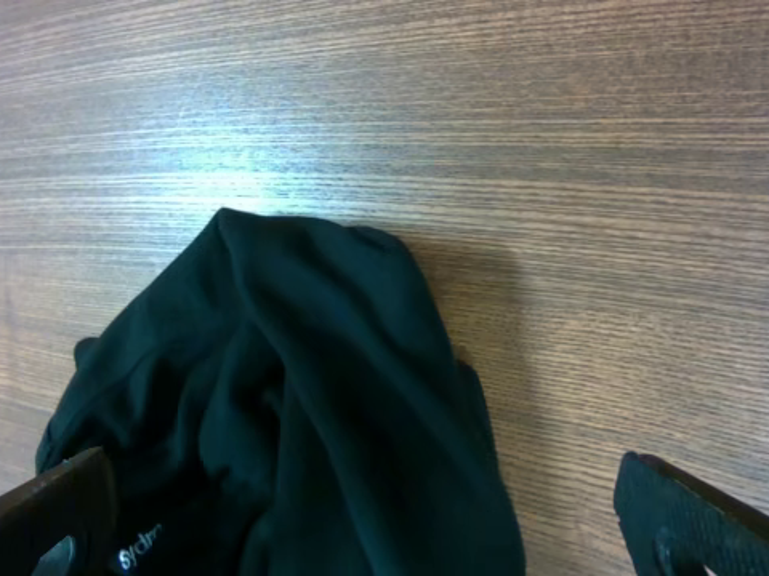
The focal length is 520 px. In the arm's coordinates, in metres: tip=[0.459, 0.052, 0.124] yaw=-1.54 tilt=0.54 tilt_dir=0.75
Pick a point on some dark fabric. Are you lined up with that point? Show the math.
Dark fabric: at (274, 397)
Where the gripper would land: (494, 360)
Gap right in the image ≈ -0.095 m
Gap up in the image ≈ -0.020 m
Image right, in the arm's axes = (cos(yaw), sin(yaw)) = (cos(-1.54), sin(-1.54)) = (0.031, -1.000)
Image up, in the arm's axes = (-sin(yaw), cos(yaw)) = (1.000, 0.031)
Move = gap right × image right + gap up × image up = -0.095 × (0.031, -1.000) + (-0.020) × (1.000, 0.031) = (-0.023, 0.094) m
Target = tip + move = (0.459, 0.052) + (-0.023, 0.094) = (0.436, 0.146) m
Distance to move = √((-0.023)² + 0.094²) = 0.097 m
Lined up (within 0.02 m)? 0.097 ≥ 0.02, so no
